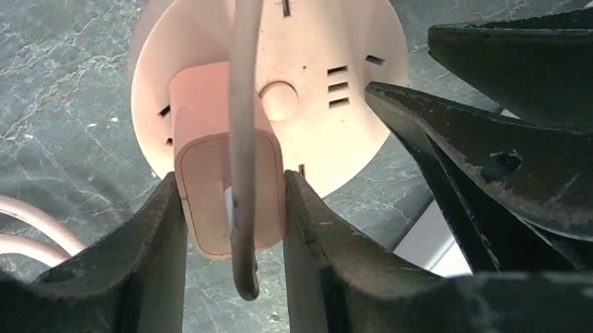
Which side of the round pink socket at (318, 1) needs a block so the pink plug at (205, 130) can't slide sideways into it, right or left, from the camera's view?
A. right
B. left
B
If you flipped this picture across its vertical axis, on which side of the pink plug at (205, 130) would the round pink socket at (318, 1) be: right or left?
A. right
B. left
B
